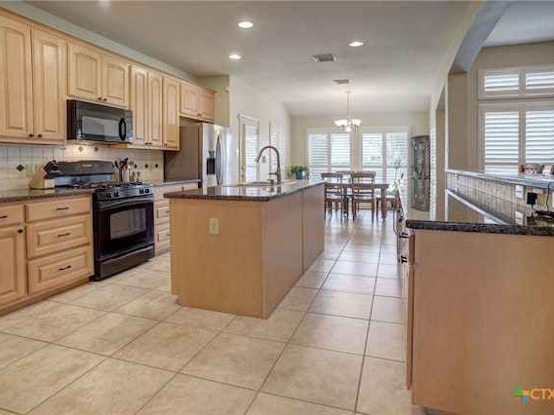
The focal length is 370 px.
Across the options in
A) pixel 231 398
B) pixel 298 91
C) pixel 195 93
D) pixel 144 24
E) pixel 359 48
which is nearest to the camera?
pixel 231 398

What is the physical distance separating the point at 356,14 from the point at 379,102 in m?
5.08

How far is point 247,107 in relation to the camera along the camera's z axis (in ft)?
21.6

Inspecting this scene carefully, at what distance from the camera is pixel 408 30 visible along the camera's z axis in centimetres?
395

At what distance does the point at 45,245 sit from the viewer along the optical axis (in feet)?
9.84

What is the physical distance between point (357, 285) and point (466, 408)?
1.83 metres

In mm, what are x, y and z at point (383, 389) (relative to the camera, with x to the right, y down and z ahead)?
(525, 894, 1802)

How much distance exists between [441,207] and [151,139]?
143 inches

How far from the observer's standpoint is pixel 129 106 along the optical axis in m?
4.21

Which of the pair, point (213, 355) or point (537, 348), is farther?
point (213, 355)

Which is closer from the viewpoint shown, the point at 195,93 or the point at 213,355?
the point at 213,355

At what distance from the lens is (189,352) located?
85.6 inches

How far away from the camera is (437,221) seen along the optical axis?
5.02 ft

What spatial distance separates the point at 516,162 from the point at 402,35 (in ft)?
8.10

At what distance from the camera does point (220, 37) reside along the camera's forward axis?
4.17 meters

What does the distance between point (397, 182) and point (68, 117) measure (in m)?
7.12

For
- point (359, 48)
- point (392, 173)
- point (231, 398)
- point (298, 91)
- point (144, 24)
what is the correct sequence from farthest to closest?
point (392, 173) > point (298, 91) > point (359, 48) > point (144, 24) > point (231, 398)

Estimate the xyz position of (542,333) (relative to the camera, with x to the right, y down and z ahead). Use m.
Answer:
(1.04, 0.49, 1.42)

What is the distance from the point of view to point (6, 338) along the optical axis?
2369 millimetres

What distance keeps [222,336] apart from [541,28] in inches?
191

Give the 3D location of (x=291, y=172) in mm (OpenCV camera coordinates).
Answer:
(362, -880, 9362)

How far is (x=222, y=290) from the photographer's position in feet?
9.06

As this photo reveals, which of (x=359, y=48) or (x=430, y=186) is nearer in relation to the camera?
(x=359, y=48)
